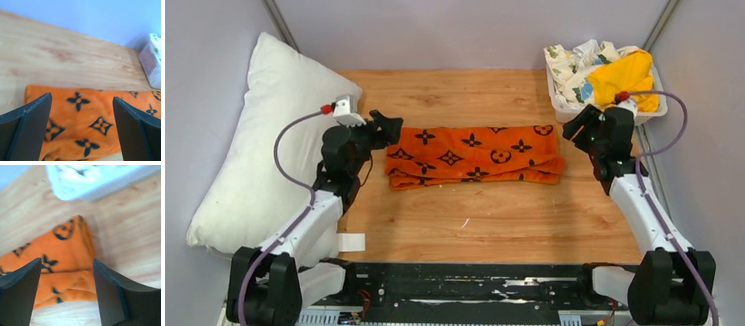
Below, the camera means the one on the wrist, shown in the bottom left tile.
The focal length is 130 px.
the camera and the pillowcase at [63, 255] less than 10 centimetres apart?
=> No.
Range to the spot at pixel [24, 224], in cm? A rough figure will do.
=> The spot at pixel [24, 224] sits about 42 centimetres away.
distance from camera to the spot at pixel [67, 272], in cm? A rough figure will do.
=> Close to 28 centimetres.
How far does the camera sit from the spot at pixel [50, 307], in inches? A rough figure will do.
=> It's roughly 13 inches from the lens.
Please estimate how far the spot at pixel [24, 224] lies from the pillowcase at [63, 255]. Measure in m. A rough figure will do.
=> It comes to 0.22 metres.
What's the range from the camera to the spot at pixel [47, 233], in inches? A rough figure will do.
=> Approximately 12 inches.
